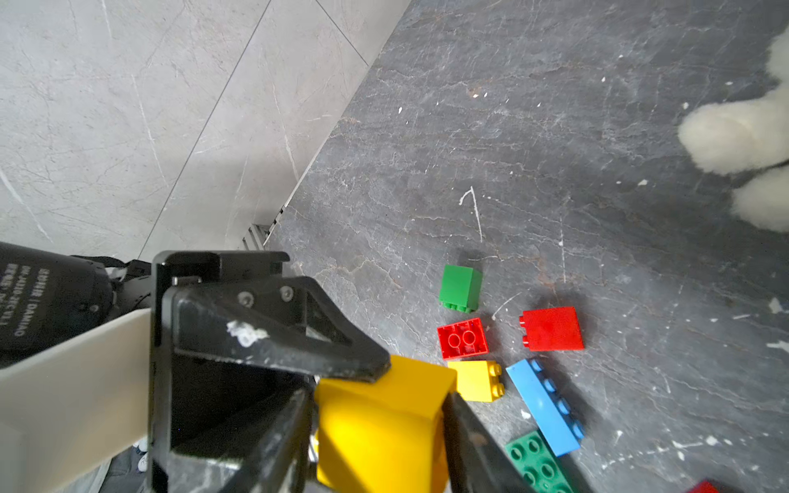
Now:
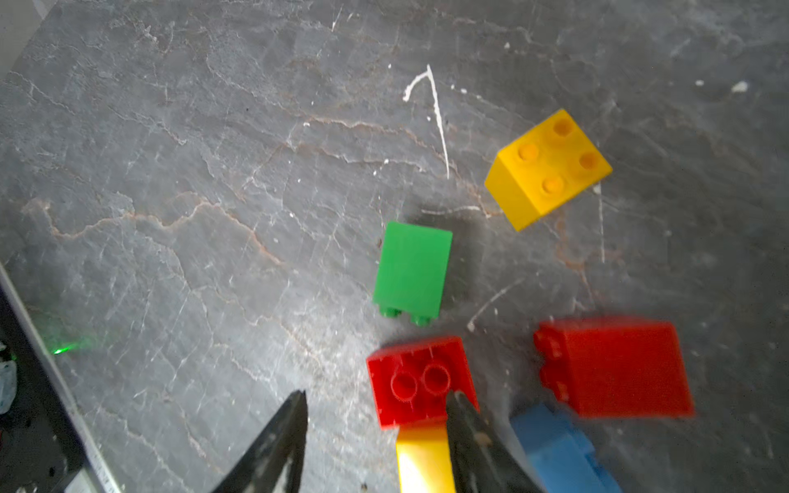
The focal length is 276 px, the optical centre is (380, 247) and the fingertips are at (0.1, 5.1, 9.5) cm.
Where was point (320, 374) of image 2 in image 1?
[419, 342]
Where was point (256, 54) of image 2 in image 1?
[390, 188]
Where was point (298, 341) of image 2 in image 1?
[408, 325]
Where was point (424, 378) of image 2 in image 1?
[463, 337]
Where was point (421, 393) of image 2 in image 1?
[462, 344]
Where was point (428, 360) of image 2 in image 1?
[465, 328]
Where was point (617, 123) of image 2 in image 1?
[571, 208]
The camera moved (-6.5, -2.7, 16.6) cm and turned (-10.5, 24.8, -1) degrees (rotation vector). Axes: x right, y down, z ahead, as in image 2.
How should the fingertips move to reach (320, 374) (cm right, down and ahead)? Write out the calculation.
Same point in image 1: (419, 342)
Lens distortion: small
Corrected for the turn = (419, 342) rotated by (10.5, -24.8, 1) degrees = (296, 289)
Shift in y = 289 - 374 = -85 px
Pixels from centre = 289 - 247 = 42 px
Depth = (focal length * move down - pixels from centre * move ahead) / shift = (276 * (-2.7) - 42 * 16.6) / (-85) = (-745.2 - 697.2) / (-85) = -1442.4 / (-85) = 17.0 cm
Right of the camera ~ -3.6 cm
Down from the camera ~ 7.2 cm
From the fingertips = (right, down, depth) - fingertips = (-3.6, 7.2, 17.0) - (0.1, 5.1, 9.5) = (-3.7, 2.1, 7.5) cm
Between the fingers? no
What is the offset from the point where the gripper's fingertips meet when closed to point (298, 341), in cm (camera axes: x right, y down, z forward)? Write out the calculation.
Same point in image 1: (408, 325)
Lens distortion: small
Corrected for the turn = (408, 325) rotated by (10.5, -24.8, 1) degrees = (285, 274)
Shift in y = 274 - 341 = -67 px
Pixels from centre = 274 - 247 = 27 px
Depth = (focal length * move down - pixels from centre * move ahead) / shift = (276 * (-2.7) - 27 * 16.6) / (-67) = (-745.2 - 448.2) / (-67) = -1193.4 / (-67) = 17.8 cm
Right of the camera ~ -5.2 cm
Down from the camera ~ 5.7 cm
From the fingertips = (right, down, depth) - fingertips = (-5.2, 5.7, 17.8) - (0.1, 5.1, 9.5) = (-5.3, 0.6, 8.3) cm
Between the fingers? no
